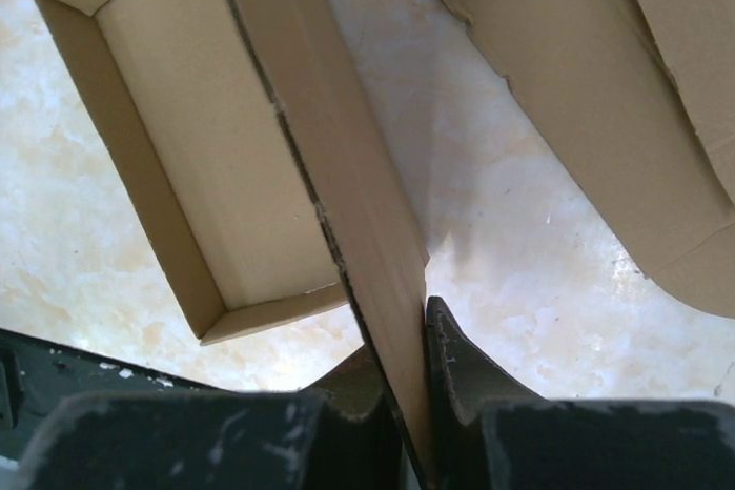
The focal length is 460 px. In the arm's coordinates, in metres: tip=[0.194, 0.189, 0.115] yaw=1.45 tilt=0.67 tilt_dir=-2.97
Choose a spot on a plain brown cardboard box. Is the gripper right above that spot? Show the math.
Plain brown cardboard box: at (211, 69)
Going straight down, the gripper lands at: (467, 237)
Offset right in the image: about -0.140 m
Offset up in the image: about 0.088 m
Image right, in the arm's axes = (cos(yaw), sin(yaw)) = (cos(1.45), sin(1.45)) = (0.121, 0.993)
Image up, in the arm's axes = (-sin(yaw), cos(yaw)) = (-0.993, 0.121)
Move = offset right * image right + offset up * image up = -0.140 * (0.121, 0.993) + 0.088 * (-0.993, 0.121) = (-0.104, -0.128) m
Target = tip + move = (0.194, 0.189) + (-0.104, -0.128) = (0.090, 0.061) m
Length of the move = sqrt((-0.104)^2 + (-0.128)^2) = 0.165 m
Lined up (within 0.02 m)? 0.165 >= 0.02, so no
